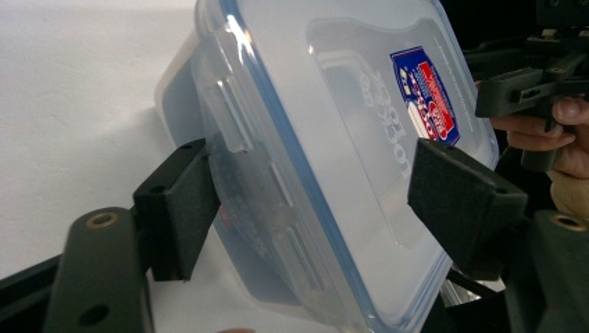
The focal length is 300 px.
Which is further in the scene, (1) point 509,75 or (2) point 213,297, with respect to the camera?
(1) point 509,75

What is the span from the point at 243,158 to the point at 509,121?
0.821 feet

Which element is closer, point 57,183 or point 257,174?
point 257,174

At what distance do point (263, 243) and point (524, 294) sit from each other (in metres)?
0.069

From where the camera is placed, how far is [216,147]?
0.299 ft

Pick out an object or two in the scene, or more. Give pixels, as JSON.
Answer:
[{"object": "container", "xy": [334, 104]}]

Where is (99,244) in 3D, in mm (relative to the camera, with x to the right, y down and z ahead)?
(-40, 16, 61)

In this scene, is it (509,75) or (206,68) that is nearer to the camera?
(206,68)

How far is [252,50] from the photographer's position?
0.249 ft

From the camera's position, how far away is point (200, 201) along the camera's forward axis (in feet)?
0.291

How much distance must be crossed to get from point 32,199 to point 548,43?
32.0 cm

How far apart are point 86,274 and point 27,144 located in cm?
8.1

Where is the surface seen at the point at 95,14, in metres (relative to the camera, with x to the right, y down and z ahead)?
(-0.092, -0.070, 0.138)

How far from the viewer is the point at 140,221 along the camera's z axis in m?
0.072

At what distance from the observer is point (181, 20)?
0.168 meters

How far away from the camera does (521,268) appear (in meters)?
0.067

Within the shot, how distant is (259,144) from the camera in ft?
0.263

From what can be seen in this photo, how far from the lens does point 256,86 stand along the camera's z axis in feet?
0.249
